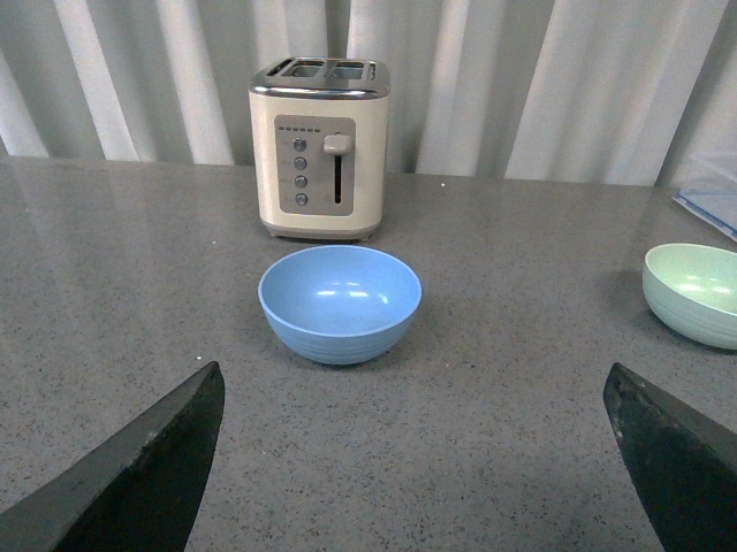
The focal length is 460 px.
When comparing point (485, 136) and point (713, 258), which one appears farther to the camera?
point (485, 136)

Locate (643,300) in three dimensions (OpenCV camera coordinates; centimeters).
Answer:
(28.6, 1.9, 47.4)

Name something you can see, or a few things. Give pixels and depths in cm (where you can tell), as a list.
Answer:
- green bowl (697,293)
- blue bowl (340,301): 44.1 cm

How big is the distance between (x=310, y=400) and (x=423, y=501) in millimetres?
112

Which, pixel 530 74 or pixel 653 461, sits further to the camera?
pixel 530 74

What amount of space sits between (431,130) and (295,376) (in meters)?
0.514

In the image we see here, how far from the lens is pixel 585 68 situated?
697 mm

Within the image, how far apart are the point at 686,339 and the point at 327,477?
0.351 metres

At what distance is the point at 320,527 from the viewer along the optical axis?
0.869 feet

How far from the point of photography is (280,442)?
12.34 inches

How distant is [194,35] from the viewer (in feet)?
2.224

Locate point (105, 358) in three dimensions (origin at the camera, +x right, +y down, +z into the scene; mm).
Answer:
(-216, 62, 375)

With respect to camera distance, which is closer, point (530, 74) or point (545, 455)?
point (545, 455)

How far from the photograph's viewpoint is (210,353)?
0.386 metres

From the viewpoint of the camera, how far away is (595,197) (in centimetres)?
73.0

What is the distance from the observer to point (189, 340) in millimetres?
397

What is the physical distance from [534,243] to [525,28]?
34.1 centimetres

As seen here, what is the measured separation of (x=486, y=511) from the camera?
0.276 metres
